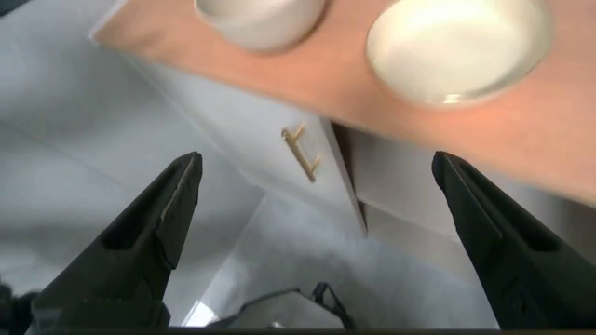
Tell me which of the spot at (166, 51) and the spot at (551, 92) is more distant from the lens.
the spot at (166, 51)

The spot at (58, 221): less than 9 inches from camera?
no

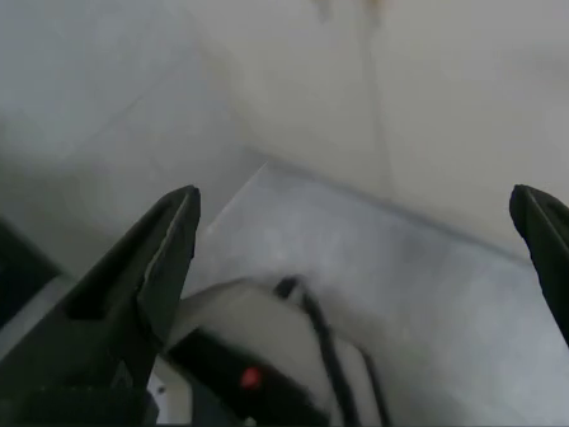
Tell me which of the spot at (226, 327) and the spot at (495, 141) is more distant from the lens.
the spot at (226, 327)

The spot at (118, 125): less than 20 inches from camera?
no

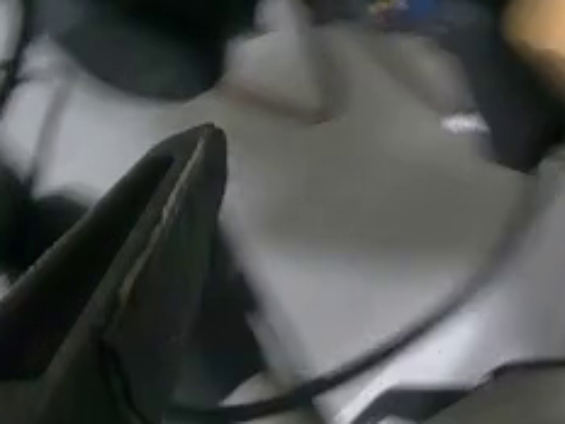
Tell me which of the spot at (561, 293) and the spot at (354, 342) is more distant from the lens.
the spot at (354, 342)

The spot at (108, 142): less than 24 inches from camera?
no

